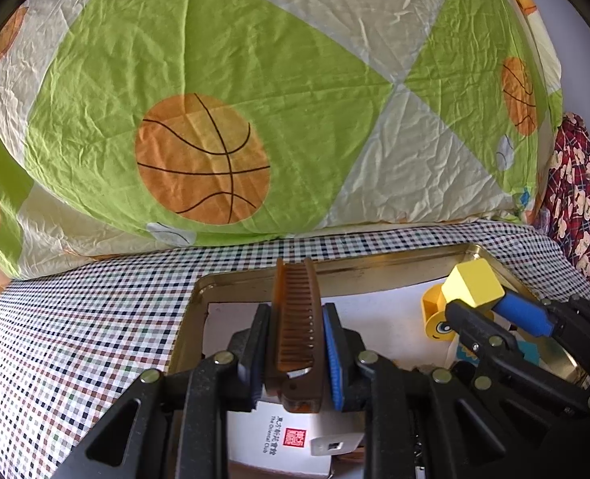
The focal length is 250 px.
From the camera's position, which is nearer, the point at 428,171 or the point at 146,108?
the point at 146,108

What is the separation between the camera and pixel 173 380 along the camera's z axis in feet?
0.22

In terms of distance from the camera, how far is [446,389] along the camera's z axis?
5.5cm

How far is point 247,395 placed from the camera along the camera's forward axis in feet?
0.22

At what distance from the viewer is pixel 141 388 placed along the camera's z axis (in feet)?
0.18

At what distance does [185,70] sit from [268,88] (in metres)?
0.09

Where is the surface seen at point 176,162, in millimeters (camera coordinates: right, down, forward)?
(-131, -86, 240)

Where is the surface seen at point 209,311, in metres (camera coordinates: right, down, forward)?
(-0.076, 0.063, 0.202)

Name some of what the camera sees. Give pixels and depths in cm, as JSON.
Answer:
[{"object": "amber-brown translucent plastic comb", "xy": [296, 328], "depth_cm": 10.7}, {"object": "gold-rimmed metal tray", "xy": [238, 281], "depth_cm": 20.0}, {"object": "white card box", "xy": [278, 445], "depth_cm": 9.1}]

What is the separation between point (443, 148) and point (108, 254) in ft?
1.74

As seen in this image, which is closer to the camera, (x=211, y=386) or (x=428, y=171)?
(x=211, y=386)

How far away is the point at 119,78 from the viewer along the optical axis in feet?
0.58

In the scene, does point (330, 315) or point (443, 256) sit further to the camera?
point (443, 256)

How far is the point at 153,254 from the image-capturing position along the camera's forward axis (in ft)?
1.07

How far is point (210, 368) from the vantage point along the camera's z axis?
0.07 m

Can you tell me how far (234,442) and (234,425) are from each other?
0.01m

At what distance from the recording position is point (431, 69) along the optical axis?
0.23 meters

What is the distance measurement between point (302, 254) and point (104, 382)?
26.7 centimetres
